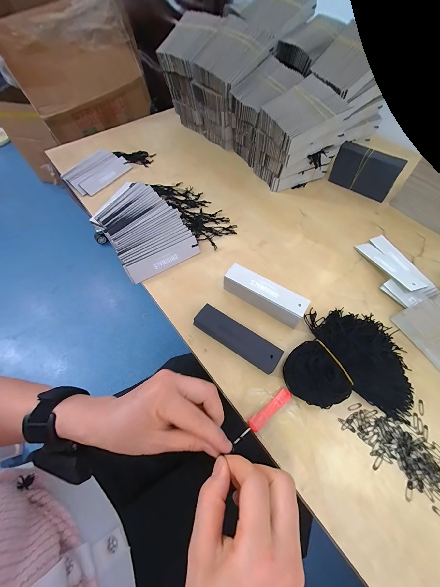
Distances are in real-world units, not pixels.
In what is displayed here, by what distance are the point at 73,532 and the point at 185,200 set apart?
20.59 inches

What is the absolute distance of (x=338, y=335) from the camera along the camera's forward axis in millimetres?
300

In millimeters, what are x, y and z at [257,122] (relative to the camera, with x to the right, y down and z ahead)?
(75, -342, 442)

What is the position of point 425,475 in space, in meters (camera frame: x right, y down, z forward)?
(0.227, 0.201, 0.245)

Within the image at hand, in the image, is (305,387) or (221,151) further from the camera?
(221,151)

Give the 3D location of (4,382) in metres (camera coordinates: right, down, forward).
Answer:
(-0.259, 0.107, 0.266)

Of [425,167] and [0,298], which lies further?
[0,298]

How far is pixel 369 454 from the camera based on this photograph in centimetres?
25.3

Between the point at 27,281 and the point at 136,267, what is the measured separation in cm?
156.3

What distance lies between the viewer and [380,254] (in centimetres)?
39.9

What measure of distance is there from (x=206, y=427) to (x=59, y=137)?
101.4cm

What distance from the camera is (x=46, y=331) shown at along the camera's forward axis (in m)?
1.11

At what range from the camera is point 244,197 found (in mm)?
489

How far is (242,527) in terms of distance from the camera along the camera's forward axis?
15.3 centimetres

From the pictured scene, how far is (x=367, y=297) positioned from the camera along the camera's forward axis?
36.6cm

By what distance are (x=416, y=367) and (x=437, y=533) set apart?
172 mm

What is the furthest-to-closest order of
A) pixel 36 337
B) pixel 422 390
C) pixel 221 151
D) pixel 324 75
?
pixel 36 337
pixel 221 151
pixel 324 75
pixel 422 390

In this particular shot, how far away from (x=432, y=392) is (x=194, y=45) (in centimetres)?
72.0

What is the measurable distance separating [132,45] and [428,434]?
1.10m

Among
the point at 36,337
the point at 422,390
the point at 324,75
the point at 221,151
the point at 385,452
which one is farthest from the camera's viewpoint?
the point at 36,337

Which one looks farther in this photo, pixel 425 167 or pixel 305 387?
pixel 425 167

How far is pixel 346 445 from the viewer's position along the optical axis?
25.7 cm

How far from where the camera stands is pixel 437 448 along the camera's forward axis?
258 millimetres
